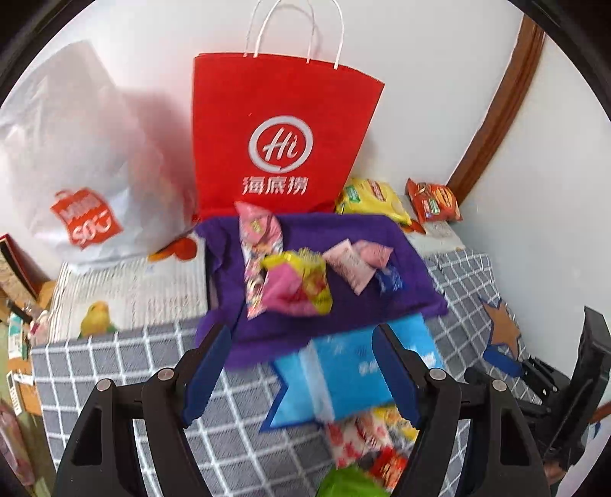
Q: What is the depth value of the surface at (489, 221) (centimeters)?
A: ~51.3 cm
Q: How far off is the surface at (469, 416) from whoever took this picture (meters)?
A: ~0.056 m
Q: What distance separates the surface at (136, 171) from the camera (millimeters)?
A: ~204 mm
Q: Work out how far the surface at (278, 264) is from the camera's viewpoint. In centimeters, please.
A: ~27.1 cm
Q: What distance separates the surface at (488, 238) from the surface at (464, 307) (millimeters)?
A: ~326 mm
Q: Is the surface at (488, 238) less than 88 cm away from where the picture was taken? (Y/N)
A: Y
